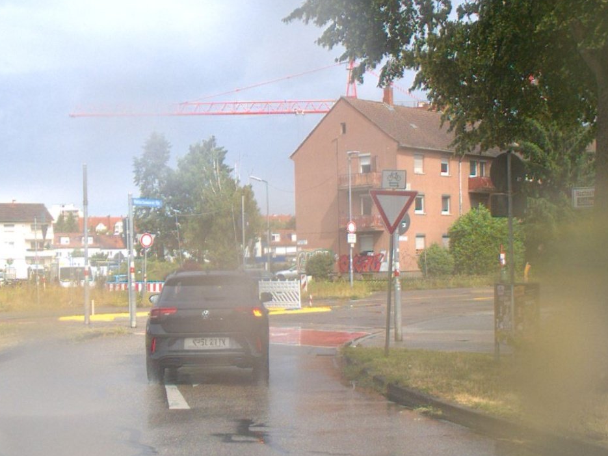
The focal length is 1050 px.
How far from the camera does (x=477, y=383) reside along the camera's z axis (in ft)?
43.2

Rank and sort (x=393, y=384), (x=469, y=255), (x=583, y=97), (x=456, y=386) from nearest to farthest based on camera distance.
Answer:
(x=456, y=386) → (x=393, y=384) → (x=583, y=97) → (x=469, y=255)

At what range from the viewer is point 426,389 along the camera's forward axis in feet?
42.0

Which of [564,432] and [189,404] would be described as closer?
[564,432]

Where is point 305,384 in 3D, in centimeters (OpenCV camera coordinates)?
(2, 203, 1427)

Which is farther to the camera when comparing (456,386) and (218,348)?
(218,348)

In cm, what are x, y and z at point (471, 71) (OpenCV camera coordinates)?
(228, -204, 1462)

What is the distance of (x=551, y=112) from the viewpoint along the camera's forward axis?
15388mm

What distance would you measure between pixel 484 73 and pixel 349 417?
21.4ft

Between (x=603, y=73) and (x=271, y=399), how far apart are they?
5704 mm

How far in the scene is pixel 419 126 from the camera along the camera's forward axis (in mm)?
17945

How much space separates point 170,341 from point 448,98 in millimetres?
5730

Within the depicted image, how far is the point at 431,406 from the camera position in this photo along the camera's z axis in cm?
1197

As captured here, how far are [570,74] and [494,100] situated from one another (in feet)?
3.89

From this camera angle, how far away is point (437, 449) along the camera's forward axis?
30.0 feet

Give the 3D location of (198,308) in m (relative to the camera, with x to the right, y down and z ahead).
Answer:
(-1.44, 1.04, 14.24)

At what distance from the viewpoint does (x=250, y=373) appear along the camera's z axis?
1408 centimetres

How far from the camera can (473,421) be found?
10.9 m

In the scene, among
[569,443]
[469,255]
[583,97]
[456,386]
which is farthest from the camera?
[469,255]

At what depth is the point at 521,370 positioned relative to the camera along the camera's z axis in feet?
48.0

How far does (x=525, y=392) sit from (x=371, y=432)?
10.1 feet

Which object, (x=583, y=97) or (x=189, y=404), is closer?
(x=189, y=404)

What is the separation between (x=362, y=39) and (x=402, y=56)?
1.37 m
